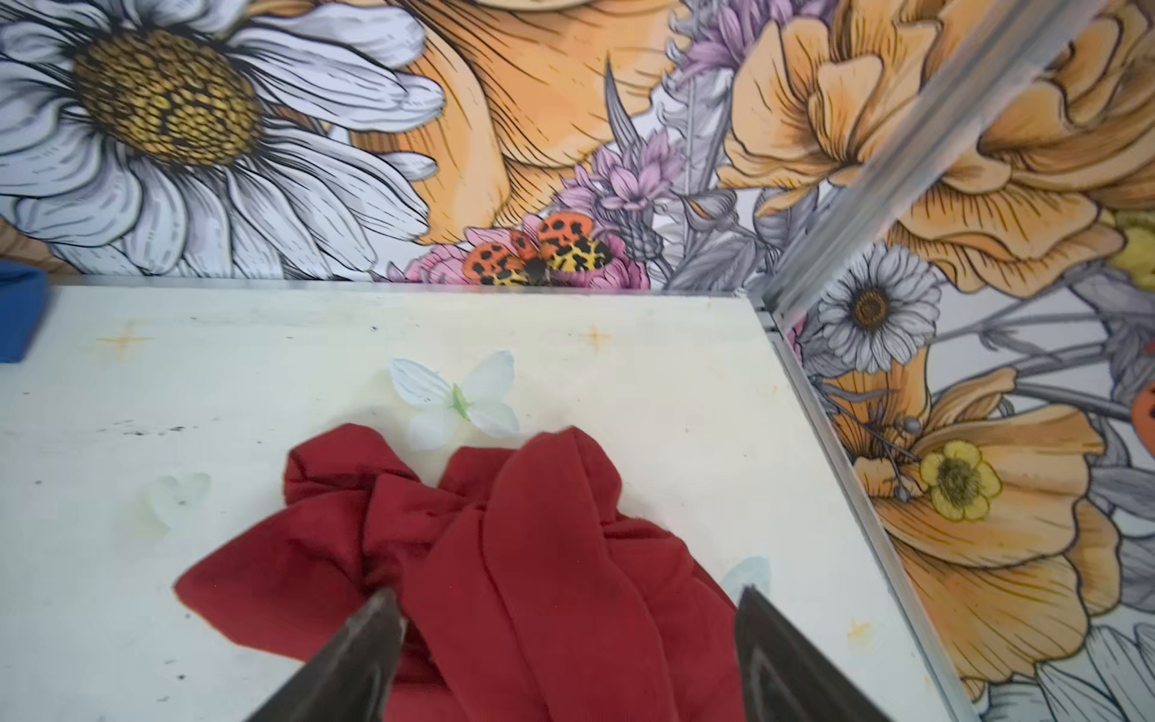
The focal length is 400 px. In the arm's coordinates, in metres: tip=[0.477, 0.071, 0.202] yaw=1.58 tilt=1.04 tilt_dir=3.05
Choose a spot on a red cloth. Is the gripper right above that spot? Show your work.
Red cloth: at (567, 612)
Where the gripper would land: (521, 633)
Error right in the image ≈ 0.019 m
Error up in the image ≈ 0.007 m
Image right, in the arm's axes = (cos(yaw), sin(yaw)) = (cos(1.58), sin(1.58)) = (-0.009, 1.000)
Image up, in the arm's axes = (-sin(yaw), cos(yaw)) = (-1.000, -0.009)
Move = error right × image right + error up × image up = 0.019 × (-0.009, 1.000) + 0.007 × (-1.000, -0.009) = (-0.007, 0.019) m
New position = tip + move = (0.477, 0.071) + (-0.007, 0.019) = (0.470, 0.090) m
Length of the move = √((-0.007)² + 0.019²) = 0.02025 m
Lined up (within 0.02 m)? 0.02025 ≥ 0.02, so no
